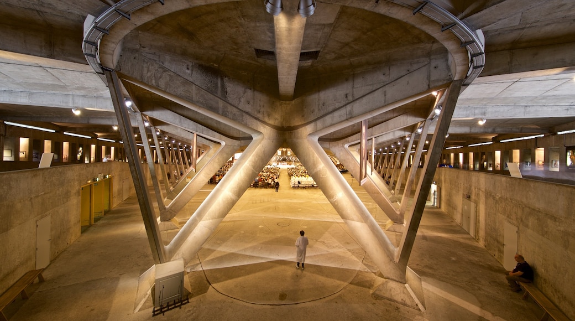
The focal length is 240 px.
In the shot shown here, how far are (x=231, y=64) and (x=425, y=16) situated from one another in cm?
476

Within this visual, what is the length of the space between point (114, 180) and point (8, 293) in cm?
1350

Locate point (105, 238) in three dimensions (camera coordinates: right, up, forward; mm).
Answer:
(-8086, -3483, 10812)

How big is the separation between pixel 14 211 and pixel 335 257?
386 inches

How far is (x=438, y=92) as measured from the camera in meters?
7.39

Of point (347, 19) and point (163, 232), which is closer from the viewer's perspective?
point (347, 19)

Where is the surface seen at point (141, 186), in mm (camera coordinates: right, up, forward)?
(-3201, -563, 5316)

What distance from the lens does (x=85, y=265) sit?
8125 millimetres

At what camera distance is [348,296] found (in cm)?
638

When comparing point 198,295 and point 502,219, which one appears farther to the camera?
point 502,219

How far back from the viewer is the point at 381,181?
16.1 m

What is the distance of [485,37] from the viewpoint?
446 centimetres

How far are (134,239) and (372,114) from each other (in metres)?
11.0

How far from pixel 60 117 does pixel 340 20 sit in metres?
17.1

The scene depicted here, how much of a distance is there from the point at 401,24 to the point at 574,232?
6.11 metres

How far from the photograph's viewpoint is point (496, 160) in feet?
73.8

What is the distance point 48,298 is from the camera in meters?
6.24

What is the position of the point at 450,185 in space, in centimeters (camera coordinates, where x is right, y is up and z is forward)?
(1076, -166, 1599)

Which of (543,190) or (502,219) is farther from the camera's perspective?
(502,219)

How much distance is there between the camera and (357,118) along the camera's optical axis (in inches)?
262

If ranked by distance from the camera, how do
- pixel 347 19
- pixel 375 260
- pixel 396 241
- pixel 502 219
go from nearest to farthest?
pixel 347 19 → pixel 375 260 → pixel 502 219 → pixel 396 241

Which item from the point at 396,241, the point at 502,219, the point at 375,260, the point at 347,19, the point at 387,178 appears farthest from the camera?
the point at 387,178

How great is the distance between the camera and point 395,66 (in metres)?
5.95
